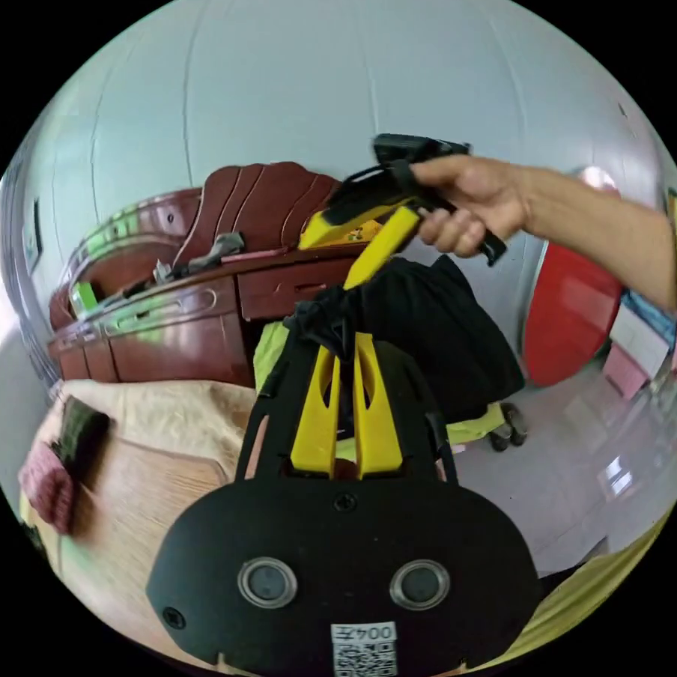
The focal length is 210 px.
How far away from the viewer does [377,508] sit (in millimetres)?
43

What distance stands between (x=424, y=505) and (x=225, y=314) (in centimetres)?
63.7

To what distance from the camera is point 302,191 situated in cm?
55.2

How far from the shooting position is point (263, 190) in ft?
1.779

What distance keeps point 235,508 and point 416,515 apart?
0.156 ft

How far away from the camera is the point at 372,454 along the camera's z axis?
6.4 centimetres

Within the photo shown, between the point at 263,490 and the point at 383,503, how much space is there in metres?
0.032

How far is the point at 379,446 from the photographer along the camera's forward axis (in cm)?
6.6

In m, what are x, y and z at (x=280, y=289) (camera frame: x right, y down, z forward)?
(-0.160, -0.134, 0.561)

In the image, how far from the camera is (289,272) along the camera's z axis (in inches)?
21.80

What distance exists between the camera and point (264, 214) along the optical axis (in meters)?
0.575

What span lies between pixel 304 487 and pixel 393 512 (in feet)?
0.081

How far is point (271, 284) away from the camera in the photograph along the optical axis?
556 mm

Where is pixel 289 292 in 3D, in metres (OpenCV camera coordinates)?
(-0.135, -0.126, 0.565)

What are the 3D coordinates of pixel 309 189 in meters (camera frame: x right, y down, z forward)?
(-0.092, -0.455, 0.551)

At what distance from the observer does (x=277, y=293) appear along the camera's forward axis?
562 millimetres

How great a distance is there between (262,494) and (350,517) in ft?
0.080
